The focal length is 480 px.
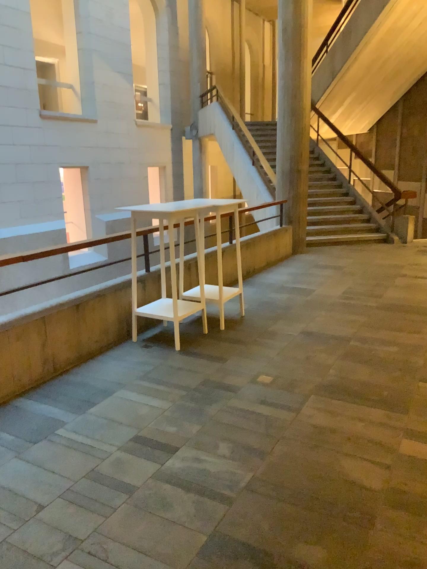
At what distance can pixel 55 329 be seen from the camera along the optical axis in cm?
355

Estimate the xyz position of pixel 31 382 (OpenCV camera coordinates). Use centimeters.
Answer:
(-128, 74, 336)

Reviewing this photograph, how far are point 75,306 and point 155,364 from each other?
78cm

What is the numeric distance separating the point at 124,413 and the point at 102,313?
125cm

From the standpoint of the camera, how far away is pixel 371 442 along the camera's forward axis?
261 centimetres

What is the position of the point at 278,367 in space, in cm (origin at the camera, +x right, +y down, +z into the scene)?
(50, 67, 363)

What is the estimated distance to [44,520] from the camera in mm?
2094

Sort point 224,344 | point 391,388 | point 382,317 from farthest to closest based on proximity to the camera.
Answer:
1. point 382,317
2. point 224,344
3. point 391,388

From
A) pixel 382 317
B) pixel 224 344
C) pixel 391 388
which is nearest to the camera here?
pixel 391 388

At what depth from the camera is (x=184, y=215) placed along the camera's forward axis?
159 inches

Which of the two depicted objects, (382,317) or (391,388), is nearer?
(391,388)

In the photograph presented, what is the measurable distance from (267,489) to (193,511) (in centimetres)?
37

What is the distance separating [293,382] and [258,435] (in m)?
0.73

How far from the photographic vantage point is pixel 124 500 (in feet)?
7.25

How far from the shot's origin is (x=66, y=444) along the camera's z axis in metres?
2.65

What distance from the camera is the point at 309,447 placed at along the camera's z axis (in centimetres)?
259

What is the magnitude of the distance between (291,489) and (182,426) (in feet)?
2.65

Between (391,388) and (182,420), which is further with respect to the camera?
(391,388)

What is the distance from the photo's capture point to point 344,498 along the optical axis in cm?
219

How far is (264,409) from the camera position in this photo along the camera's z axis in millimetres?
3014

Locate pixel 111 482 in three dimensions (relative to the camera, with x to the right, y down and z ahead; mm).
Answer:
(-498, 1002, 2336)

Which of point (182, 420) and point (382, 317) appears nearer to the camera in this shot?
point (182, 420)

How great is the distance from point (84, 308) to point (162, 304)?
0.72 m
